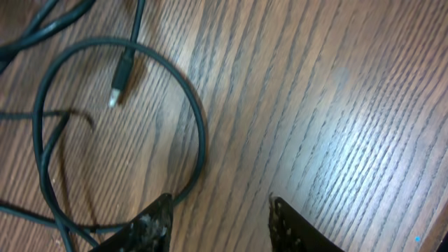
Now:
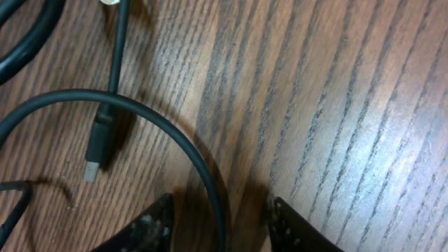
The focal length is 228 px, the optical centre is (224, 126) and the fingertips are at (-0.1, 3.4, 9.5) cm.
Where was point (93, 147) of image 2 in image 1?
[118, 77]
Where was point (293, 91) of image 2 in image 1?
[254, 51]
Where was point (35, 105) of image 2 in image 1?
[79, 47]
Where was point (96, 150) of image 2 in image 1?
[120, 80]
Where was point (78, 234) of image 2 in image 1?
[97, 151]
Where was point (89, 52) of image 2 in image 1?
[113, 16]
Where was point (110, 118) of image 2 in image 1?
[130, 60]
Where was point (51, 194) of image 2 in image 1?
[78, 121]
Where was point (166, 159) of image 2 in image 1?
[165, 97]
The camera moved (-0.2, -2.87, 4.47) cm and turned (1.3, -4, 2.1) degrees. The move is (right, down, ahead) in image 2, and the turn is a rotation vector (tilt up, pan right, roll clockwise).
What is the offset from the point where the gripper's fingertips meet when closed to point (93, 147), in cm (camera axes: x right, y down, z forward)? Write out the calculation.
Match in image 1: (118, 77)
Lens distortion: small
With the camera's turn undone = (118, 77) rotated by (-1.3, 4, -2.1) degrees = (136, 87)
Disparity in y = 87 − 147 = -60 px
Pixels from centre = 87 − 126 = -39 px
Depth = (focal length × move down − pixels from centre × move ahead) / disparity = (228 × (-2.87) − (-39) × 4.47) / (-60) = (-654.36 − (-174.33)) / (-60) = -480.03 / (-60) = 8.0 cm
Right of the camera = (x − centre x) × depth / focal length = (93 − 224) × 8.0 / 228 = -4.6 cm
Down from the camera = (y − centre y) × depth / focal length = (147 − 126) × 8.0 / 228 = 0.7 cm
Offset = (right, down, depth) − fingertips = (-4.6, 0.7, 8.0) − (-0.1, 3.4, 9.5) = (-4.5, -2.7, -1.5) cm
If I closed now, would that point be between the fingertips? no
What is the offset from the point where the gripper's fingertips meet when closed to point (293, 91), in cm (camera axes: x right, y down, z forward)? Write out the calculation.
Match in image 1: (254, 51)
Lens distortion: small
With the camera's turn undone = (254, 51) rotated by (-1.3, 4, -2.1) degrees = (267, 55)
Disparity in y = 55 − 91 = -36 px
Pixels from centre = 55 − 126 = -71 px
Depth = (focal length × move down − pixels from centre × move ahead) / disparity = (228 × (-2.87) − (-71) × 4.47) / (-36) = (-654.36 − (-317.37)) / (-36) = -336.99 / (-36) = 9.4 cm
Right of the camera = (x − centre x) × depth / focal length = (293 − 224) × 9.4 / 228 = 2.8 cm
Down from the camera = (y − centre y) × depth / focal length = (91 − 126) × 9.4 / 228 = -1.4 cm
Offset = (right, down, depth) − fingertips = (2.8, -1.4, 9.4) − (-0.1, 3.4, 9.5) = (2.9, -4.8, -0.1) cm
If I closed now, would that point be between the fingertips? no
